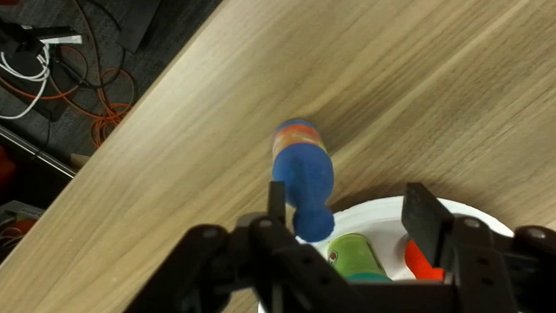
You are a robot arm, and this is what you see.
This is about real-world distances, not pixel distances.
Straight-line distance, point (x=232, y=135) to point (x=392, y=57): 4.6 inches.
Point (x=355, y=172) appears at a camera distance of 10.0 inches.
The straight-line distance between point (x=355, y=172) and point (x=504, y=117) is 4.2 inches.
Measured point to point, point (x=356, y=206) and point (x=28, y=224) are 56.5 inches apart.
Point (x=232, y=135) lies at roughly 9.6 inches from the camera.
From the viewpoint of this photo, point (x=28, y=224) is 50.9 inches away.
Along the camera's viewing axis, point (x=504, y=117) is 9.3 inches out.
